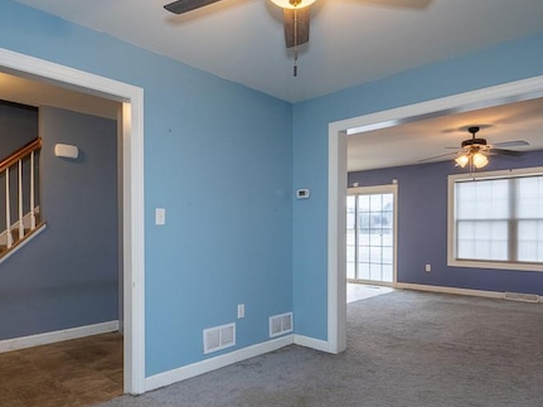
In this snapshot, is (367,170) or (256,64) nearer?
(256,64)

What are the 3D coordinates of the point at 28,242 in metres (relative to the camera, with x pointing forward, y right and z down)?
(4.07, -2.49, 0.40)

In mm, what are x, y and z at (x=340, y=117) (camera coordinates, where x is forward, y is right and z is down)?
(4002, 647, -795)

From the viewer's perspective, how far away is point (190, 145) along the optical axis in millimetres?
3372

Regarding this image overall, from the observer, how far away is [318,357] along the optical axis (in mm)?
3757

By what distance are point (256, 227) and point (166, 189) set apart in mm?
1048

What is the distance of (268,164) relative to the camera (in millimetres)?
4081

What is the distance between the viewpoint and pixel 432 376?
333 cm

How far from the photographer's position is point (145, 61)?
3107 mm

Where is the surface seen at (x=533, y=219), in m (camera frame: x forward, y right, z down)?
(7.09, 4.37, 0.30)

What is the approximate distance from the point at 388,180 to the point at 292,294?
5.29 meters

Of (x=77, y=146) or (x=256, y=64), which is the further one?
(x=77, y=146)

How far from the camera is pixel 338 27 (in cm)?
282

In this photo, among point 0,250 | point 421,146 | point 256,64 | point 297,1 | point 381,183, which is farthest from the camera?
point 381,183

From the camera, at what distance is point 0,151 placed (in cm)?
509

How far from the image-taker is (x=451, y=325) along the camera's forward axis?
5.13m

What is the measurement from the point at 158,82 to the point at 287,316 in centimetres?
252

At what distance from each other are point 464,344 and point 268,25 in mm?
3634

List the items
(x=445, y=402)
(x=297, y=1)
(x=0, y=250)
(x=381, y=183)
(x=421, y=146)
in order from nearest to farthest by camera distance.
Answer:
1. (x=297, y=1)
2. (x=445, y=402)
3. (x=0, y=250)
4. (x=421, y=146)
5. (x=381, y=183)

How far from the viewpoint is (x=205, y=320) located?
3378mm

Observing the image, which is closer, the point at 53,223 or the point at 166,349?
the point at 166,349

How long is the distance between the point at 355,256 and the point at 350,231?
0.58 metres

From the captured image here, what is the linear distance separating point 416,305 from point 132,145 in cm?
522
